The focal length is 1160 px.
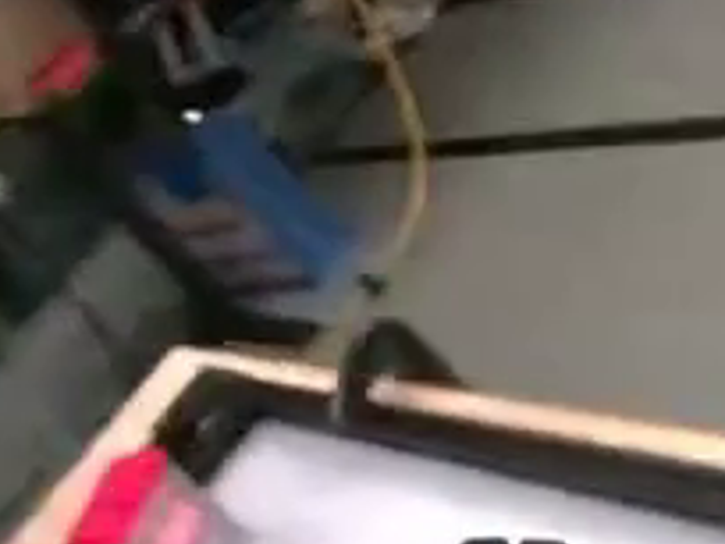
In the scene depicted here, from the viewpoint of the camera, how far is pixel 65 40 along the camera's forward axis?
2.481 metres

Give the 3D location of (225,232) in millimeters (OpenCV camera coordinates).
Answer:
(-334, -90, 2889)

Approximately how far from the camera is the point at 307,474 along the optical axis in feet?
2.212

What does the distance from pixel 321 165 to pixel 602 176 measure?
3.944 feet

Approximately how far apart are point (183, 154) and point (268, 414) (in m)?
2.080

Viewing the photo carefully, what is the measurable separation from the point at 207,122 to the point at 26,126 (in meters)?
0.435

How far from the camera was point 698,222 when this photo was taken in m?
2.136

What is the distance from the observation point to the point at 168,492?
2.040ft

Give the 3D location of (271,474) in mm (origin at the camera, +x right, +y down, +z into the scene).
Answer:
(-55, 124, 697)

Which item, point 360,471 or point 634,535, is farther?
point 360,471

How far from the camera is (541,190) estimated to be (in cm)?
259.3

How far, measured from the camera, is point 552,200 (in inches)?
99.69

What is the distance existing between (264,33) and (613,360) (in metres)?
2.020

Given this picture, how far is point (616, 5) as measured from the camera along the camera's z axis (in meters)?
3.083

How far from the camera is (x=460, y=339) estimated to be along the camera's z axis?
234.2cm

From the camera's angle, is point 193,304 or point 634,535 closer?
point 634,535

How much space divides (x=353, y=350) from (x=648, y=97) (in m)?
2.093

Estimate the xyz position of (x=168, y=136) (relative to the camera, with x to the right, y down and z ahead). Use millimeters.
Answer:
(-448, -308, 2756)

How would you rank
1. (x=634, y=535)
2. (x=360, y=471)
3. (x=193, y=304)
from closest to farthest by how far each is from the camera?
(x=634, y=535)
(x=360, y=471)
(x=193, y=304)

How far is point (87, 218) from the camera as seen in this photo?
3.033m

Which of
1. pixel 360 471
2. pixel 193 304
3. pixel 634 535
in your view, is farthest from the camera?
pixel 193 304

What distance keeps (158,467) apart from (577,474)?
0.234 meters
